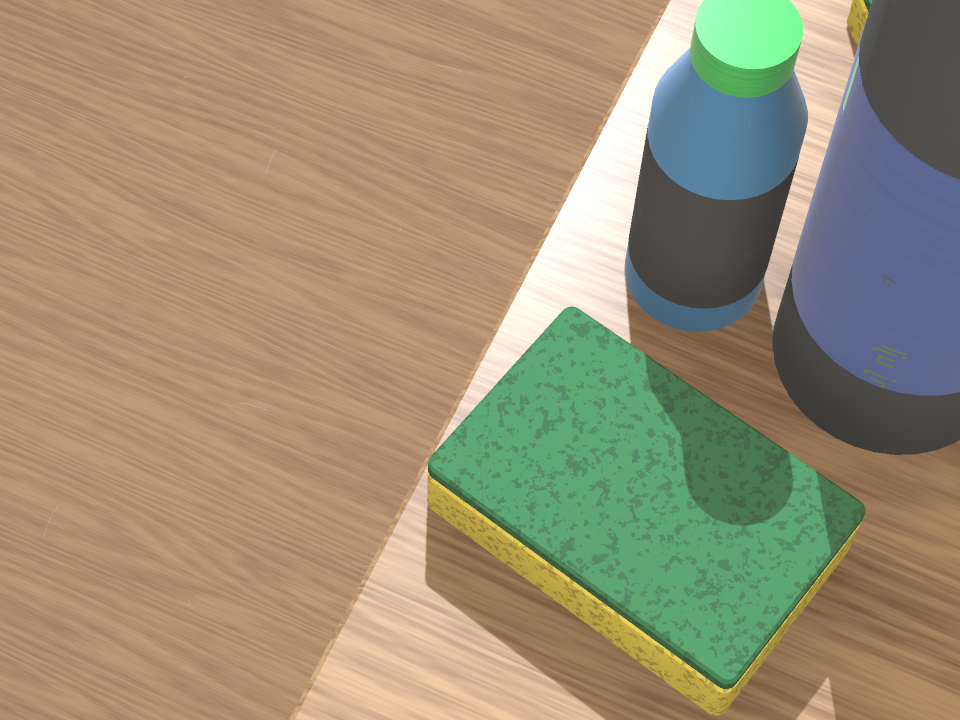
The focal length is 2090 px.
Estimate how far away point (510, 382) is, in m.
0.64
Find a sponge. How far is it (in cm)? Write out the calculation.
Location: (643, 507)
Edge pixels: (490, 390), (797, 616)
Apparent size = sqrt((797 - 490)^2 + (616 - 390)^2) = 381 px
Actual size: about 11.4 cm
Distance from the camera = focal length * actual size / apparent size = 2090 * 11.4 / 381 = 62.5 cm
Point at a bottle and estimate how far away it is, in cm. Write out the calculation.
Location: (717, 166)
Edge pixels: (644, 148), (793, 175)
Apparent size = sqrt((793 - 644)^2 + (175 - 148)^2) = 151 px
Actual size: about 4.5 cm
Distance from the camera = focal length * actual size / apparent size = 2090 * 4.5 / 151 = 62.3 cm
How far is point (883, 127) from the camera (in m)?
0.54
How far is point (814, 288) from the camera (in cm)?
62.0
